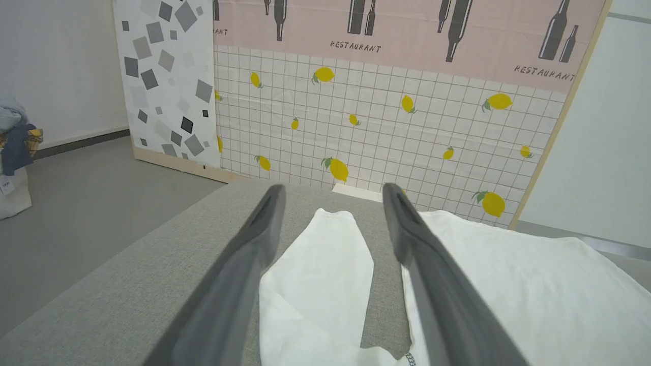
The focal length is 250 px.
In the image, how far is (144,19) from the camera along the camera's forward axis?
3.390 ft

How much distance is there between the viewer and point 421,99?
2.849ft

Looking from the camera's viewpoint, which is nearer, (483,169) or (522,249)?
(522,249)

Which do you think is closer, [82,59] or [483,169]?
[483,169]

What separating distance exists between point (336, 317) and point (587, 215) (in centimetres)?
132.3

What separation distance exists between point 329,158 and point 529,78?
0.723 metres

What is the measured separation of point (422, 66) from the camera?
831 mm

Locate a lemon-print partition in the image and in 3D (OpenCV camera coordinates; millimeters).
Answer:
[386,127], at (234, -174, 937)

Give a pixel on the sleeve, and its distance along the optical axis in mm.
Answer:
[315, 275], 300 mm

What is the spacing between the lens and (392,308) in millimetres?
268

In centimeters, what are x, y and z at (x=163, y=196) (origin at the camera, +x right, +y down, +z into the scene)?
(-73.5, 10.5, 113.2)

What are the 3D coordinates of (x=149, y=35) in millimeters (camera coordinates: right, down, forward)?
(-760, -604, 1060)

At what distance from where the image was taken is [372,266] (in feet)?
1.056

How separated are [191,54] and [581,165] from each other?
5.404 ft

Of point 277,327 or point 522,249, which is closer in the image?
point 277,327

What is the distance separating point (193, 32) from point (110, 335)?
3.683ft

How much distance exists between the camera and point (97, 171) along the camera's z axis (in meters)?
1.265

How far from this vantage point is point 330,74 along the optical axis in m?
0.923

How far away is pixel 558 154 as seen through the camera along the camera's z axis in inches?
37.41
